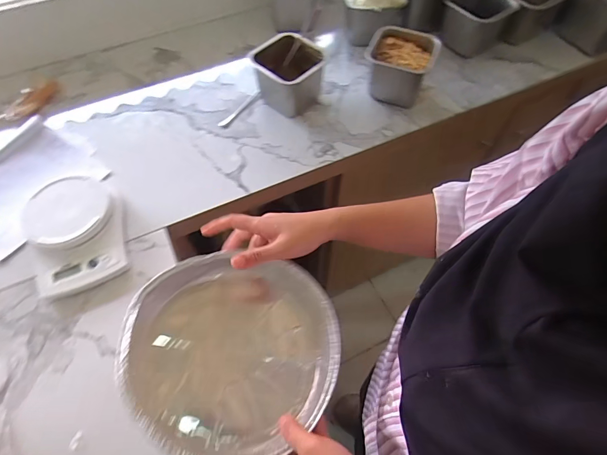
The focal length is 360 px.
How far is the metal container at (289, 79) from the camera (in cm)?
69.3
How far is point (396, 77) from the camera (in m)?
0.65
